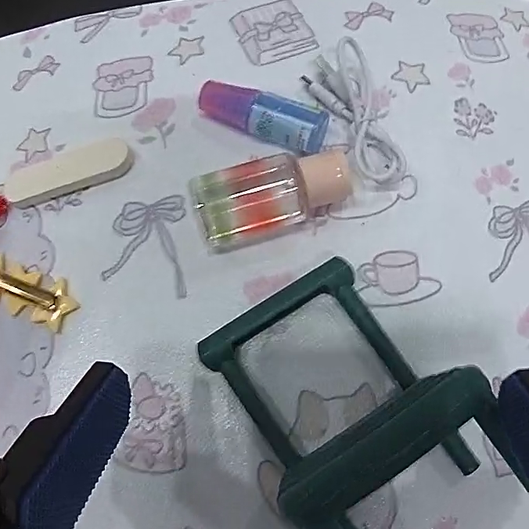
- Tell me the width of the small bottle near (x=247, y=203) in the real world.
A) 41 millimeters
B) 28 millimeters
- B
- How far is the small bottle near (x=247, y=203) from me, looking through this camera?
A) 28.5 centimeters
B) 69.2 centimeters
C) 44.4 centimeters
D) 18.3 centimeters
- D
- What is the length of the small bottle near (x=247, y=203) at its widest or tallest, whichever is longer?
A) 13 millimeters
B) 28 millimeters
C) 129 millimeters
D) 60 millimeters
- D
